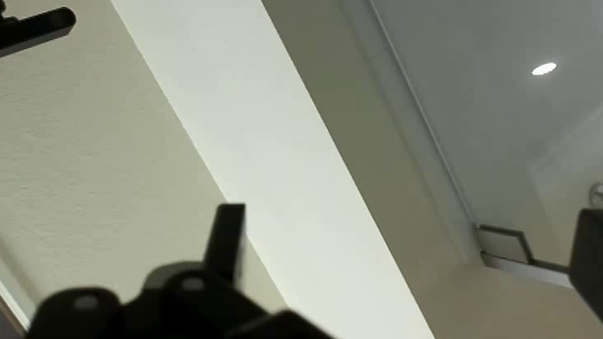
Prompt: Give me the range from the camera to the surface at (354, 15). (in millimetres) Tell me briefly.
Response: Estimated at 1028 millimetres.

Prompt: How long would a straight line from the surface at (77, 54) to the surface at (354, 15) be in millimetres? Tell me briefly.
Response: Straight line: 891 millimetres.

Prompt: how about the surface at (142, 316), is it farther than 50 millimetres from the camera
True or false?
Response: true

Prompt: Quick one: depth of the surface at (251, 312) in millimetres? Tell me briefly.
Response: 106 millimetres from the camera.

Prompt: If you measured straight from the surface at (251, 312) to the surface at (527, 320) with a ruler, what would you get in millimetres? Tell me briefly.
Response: Straight line: 1227 millimetres.

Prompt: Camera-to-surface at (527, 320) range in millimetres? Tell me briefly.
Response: 1209 millimetres or so.

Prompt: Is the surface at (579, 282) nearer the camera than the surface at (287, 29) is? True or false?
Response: true

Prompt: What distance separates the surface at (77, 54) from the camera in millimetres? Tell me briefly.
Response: 1595 millimetres, roughly.

